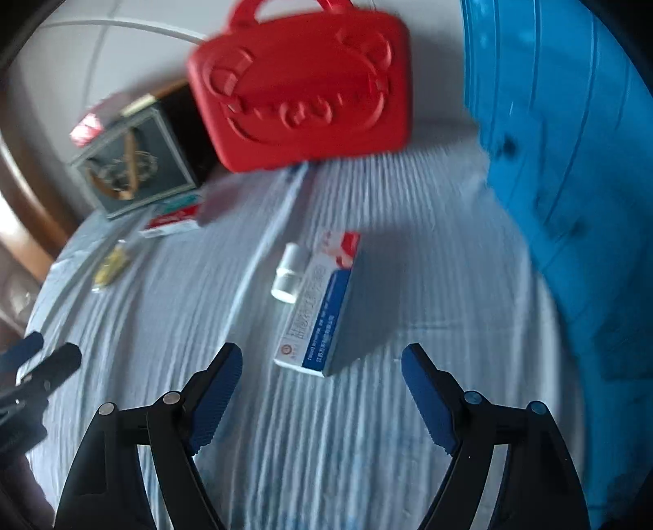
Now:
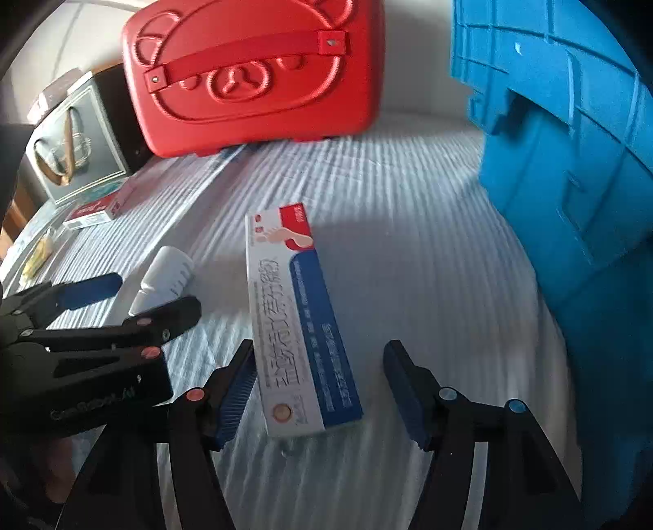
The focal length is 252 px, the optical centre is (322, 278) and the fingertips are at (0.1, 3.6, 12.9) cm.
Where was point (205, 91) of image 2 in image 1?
[280, 120]
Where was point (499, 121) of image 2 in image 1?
[499, 150]
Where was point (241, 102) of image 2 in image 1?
[309, 130]
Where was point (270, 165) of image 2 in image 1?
[337, 180]
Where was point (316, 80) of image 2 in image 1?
[368, 114]
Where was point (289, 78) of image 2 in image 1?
[347, 112]
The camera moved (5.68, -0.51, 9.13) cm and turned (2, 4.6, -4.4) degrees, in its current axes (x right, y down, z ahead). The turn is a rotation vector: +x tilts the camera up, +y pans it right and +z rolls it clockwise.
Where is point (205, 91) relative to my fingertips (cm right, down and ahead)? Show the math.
Same point in image 1: (280, 120)
Lens distortion: too large to triangulate
Estimated depth ≈ 18.2 cm
Right of the camera ≈ -11.8 cm
Down from the camera ≈ -19.1 cm
From the fingertips = (right, down, depth) − fingertips = (-11.8, -19.1, 18.2) − (0.1, 3.6, 12.9) = (-11.9, -22.7, 5.3) cm
Would the fingertips close on that exact spot? no
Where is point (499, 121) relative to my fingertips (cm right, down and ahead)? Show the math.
Same point in image 1: (499, 150)
Lens distortion: too large to triangulate
Estimated depth ≈ 11.1 cm
Right of the camera ≈ 11.8 cm
Down from the camera ≈ -10.4 cm
From the fingertips = (right, down, depth) − fingertips = (11.8, -10.4, 11.1) − (0.1, 3.6, 12.9) = (11.7, -14.0, -1.8) cm
Would the fingertips close on that exact spot? no
